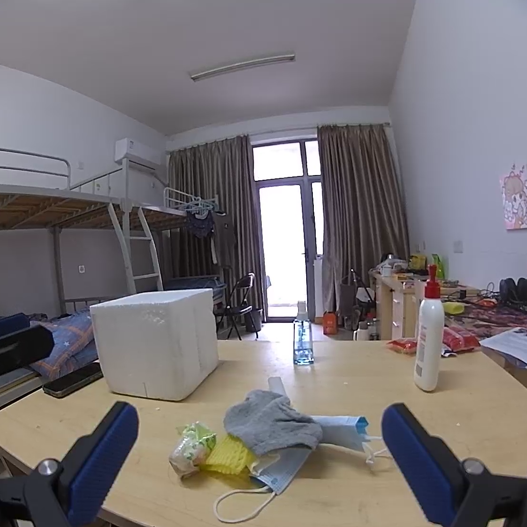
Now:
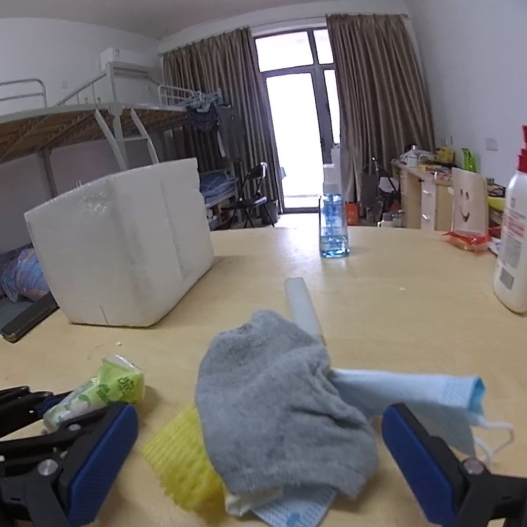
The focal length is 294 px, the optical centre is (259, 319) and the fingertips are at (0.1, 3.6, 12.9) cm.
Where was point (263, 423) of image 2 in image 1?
[264, 427]
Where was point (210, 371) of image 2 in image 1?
[230, 422]
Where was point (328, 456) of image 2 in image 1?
[297, 433]
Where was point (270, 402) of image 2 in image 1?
[265, 420]
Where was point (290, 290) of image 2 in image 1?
[272, 384]
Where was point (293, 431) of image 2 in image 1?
[278, 428]
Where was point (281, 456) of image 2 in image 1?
[275, 437]
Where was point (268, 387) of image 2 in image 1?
[263, 414]
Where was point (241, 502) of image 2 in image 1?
[258, 465]
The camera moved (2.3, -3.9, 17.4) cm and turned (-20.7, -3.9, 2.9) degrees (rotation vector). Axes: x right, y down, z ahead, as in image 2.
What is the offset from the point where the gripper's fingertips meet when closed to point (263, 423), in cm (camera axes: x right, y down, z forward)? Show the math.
In image 1: (264, 427)
Lens distortion: too large to triangulate
Estimated depth ≈ 11.9 cm
Right of the camera ≈ 0.2 cm
Down from the camera ≈ 4.4 cm
Offset = (right, down, depth) − fingertips = (0.2, 4.4, 11.9) − (0.1, 3.6, 12.9) = (0.1, 0.8, -1.0) cm
Between the fingers? yes
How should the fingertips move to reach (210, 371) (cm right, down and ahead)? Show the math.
In image 1: (230, 422)
Lens distortion: too large to triangulate
Estimated depth ≈ 18.1 cm
Right of the camera = (x − centre x) × depth ÷ focal length = (210 − 259) × 18.1 ÷ 294 = -3.0 cm
Down from the camera = (y − centre y) × depth ÷ focal length = (371 − 319) × 18.1 ÷ 294 = 3.2 cm
Offset = (right, down, depth) − fingertips = (-3.0, 3.2, 18.1) − (0.1, 3.6, 12.9) = (-3.1, -0.4, 5.2) cm
Between the fingers? no
